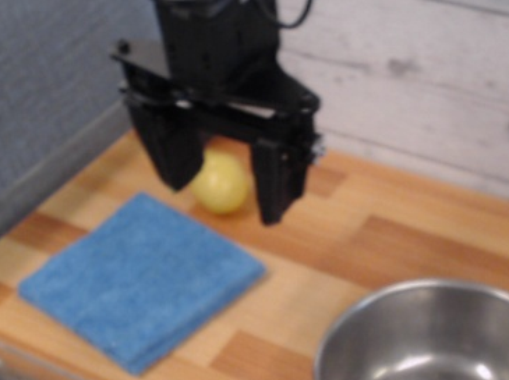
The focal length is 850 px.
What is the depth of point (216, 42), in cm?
33.1
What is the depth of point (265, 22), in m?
0.356
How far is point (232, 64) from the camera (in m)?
0.344
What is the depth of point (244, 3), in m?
0.338
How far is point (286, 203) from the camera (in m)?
0.379
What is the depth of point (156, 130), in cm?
38.1
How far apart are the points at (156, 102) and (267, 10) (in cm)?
6.6
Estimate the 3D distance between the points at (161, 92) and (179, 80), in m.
0.030
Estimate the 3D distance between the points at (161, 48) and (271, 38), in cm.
5.1
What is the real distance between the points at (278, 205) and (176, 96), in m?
0.068
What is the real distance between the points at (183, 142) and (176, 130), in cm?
0.7
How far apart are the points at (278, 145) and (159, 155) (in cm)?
7.3
